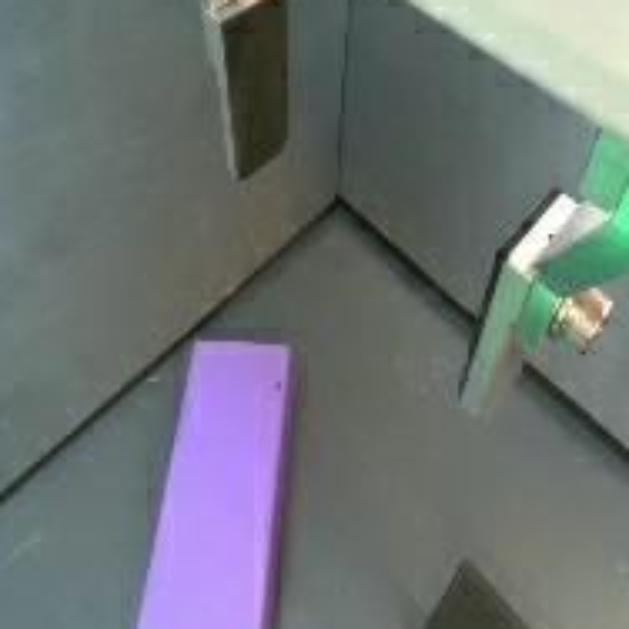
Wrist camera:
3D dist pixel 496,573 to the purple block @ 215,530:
15.1 cm.
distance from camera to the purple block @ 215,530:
25.6 cm.
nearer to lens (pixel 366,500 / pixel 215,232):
Pixel 366,500.
